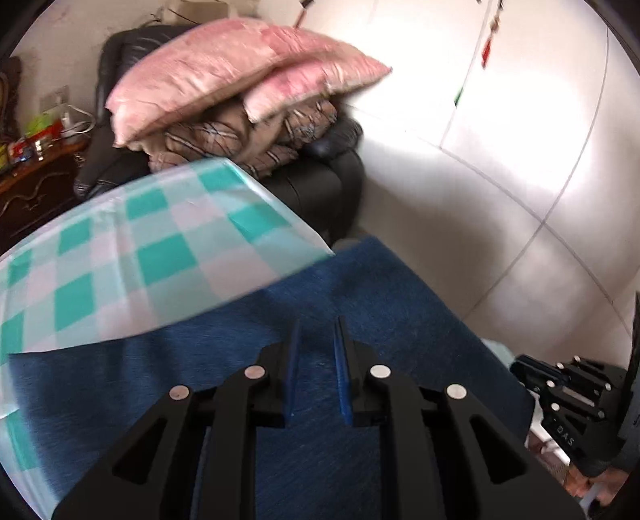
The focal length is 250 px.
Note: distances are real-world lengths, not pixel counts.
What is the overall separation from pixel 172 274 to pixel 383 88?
2.749ft

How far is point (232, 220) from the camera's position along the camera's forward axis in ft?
0.820

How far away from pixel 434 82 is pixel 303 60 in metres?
0.396

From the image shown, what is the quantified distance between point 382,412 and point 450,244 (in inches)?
32.49

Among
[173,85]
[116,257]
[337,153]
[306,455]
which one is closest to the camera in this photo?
[306,455]

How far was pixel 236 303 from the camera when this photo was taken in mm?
140

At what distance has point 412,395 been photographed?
63mm

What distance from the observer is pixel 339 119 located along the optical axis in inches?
29.10

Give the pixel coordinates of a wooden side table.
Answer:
(33, 180)

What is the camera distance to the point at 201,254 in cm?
20.8

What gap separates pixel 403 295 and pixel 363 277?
32 millimetres

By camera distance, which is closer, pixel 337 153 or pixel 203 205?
pixel 203 205

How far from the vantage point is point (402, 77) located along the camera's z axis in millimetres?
615

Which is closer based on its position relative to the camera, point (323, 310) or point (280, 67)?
point (323, 310)

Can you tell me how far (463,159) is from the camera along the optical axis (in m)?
0.622

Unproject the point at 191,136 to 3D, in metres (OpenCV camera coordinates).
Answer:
(-0.282, -0.272, 0.448)

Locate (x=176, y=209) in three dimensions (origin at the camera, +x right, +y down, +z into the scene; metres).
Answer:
(-0.162, -0.058, 0.246)

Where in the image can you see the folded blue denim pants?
[360, 289]

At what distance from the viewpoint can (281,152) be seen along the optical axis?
0.630 m
